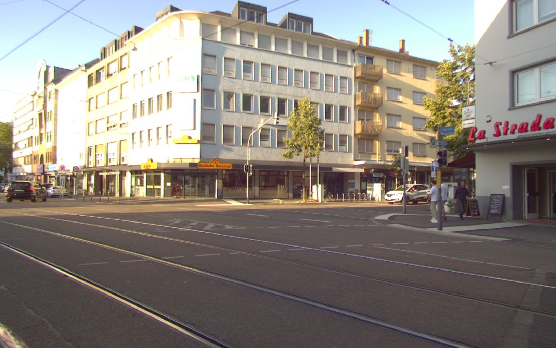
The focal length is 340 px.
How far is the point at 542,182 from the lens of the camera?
15.2 metres

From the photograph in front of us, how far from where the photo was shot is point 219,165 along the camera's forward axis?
2935 cm

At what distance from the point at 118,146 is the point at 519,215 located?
38.1m

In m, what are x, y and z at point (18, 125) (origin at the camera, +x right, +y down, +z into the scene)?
(-55.52, -10.10, 74.21)

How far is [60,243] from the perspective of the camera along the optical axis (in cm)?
846

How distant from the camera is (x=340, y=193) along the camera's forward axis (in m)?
37.3

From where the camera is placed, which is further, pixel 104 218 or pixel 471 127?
pixel 471 127

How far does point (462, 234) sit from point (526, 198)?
225 inches

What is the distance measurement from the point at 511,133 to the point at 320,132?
17621 millimetres

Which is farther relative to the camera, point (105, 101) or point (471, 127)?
point (105, 101)

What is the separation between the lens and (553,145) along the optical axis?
13015mm

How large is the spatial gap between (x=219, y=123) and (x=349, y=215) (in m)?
17.5

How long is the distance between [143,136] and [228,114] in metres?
9.90

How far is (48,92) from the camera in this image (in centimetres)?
5829

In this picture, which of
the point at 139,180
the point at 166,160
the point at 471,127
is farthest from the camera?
the point at 139,180

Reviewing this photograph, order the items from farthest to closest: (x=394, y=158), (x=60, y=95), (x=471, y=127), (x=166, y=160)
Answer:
(x=60, y=95) > (x=394, y=158) > (x=166, y=160) > (x=471, y=127)

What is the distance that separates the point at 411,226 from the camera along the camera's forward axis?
13.3 meters

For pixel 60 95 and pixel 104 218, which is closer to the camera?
pixel 104 218

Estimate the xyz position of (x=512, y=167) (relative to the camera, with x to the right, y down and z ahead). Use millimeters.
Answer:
(10040, -273, 14419)

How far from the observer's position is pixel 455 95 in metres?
21.2

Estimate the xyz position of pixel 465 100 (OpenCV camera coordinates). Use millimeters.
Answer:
(11991, -4532, 21628)

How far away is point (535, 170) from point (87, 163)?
48364 millimetres

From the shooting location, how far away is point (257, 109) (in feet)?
107
